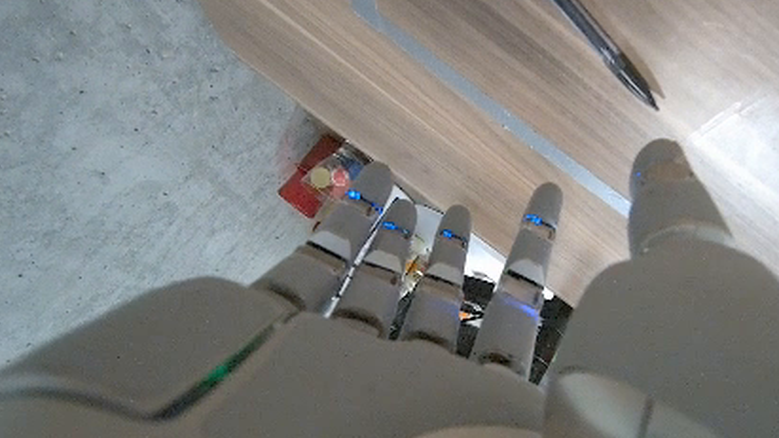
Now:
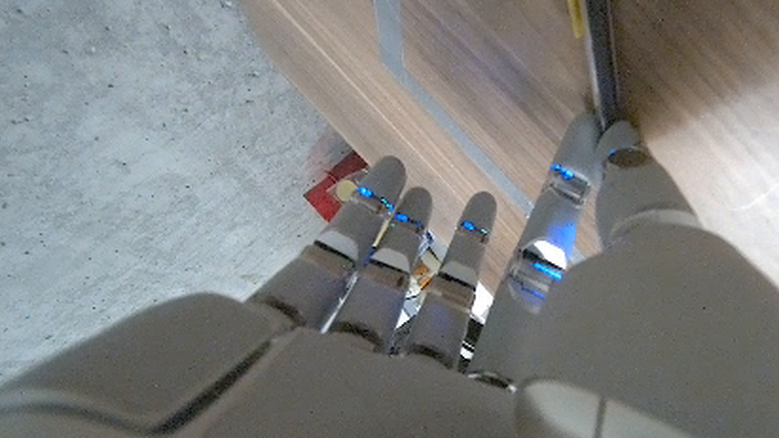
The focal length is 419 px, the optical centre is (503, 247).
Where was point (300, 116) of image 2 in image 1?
[263, 110]
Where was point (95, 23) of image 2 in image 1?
[60, 28]
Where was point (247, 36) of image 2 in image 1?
[204, 30]
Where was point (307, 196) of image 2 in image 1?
[281, 192]
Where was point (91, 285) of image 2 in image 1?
[85, 306]
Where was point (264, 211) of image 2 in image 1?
[240, 214]
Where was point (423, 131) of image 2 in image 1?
[398, 73]
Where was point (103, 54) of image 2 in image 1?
[71, 59]
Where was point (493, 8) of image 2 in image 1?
out of view
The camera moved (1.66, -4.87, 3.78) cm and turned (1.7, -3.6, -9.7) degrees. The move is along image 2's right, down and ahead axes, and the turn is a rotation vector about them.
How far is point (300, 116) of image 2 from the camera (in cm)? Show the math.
Same point in image 1: (263, 110)
Lens distortion: small, but non-square pixels can throw off triangulation
Depth by eye: about 64.7 cm
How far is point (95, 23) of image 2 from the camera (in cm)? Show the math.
Same point in image 1: (60, 28)
Lens distortion: small, but non-square pixels can throw off triangulation
Depth by eye: about 34.1 cm
